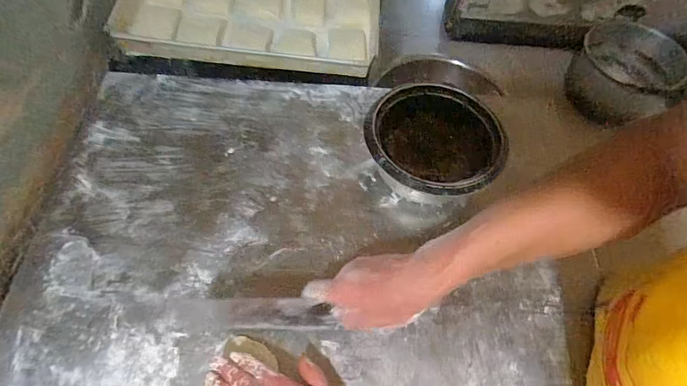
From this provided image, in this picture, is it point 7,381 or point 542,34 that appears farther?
point 542,34

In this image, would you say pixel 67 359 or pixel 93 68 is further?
pixel 93 68

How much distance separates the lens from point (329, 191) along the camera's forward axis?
2.048 ft

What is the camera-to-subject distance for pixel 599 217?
36.5 cm

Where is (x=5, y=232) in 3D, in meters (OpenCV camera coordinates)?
(-0.455, 0.053, 0.564)

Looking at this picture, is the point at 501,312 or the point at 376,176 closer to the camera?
the point at 501,312

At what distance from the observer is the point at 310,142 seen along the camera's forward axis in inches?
26.23

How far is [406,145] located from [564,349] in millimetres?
348

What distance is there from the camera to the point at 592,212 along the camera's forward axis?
36.5cm

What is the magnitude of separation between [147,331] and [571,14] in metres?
2.015

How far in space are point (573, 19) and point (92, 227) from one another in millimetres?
2001

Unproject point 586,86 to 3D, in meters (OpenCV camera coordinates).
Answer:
(1.007, -0.438, 1.731)

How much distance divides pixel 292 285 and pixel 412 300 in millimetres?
203

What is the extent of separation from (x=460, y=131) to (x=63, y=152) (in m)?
0.597

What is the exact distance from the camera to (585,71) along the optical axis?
5.619ft

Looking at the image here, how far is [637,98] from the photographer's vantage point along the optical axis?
61.94 inches

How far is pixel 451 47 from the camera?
198.5 cm

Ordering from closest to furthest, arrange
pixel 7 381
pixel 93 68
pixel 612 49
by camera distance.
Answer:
1. pixel 7 381
2. pixel 93 68
3. pixel 612 49

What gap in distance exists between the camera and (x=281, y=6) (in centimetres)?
74.8

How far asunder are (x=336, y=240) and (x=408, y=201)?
0.401 feet

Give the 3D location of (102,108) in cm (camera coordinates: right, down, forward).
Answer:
(-39.6, -13.9, 68.7)

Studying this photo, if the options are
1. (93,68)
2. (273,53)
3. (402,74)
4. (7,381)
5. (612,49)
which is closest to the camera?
(7,381)

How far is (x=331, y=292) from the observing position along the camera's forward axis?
0.406m
